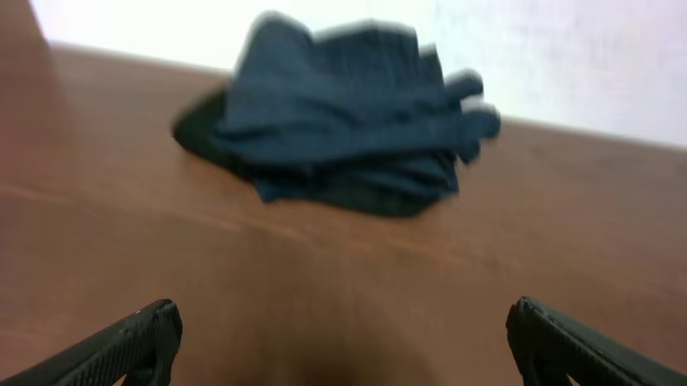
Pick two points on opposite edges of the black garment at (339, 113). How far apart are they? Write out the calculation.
Physical span ≈ 30.4 cm
Edge pixels: (209, 98), (496, 133)
Apparent span = √((496 - 209)² + (133 - 98)²) = 289 px
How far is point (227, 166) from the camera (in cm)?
37.5
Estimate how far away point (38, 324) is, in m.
0.227
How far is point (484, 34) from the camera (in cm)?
52.5
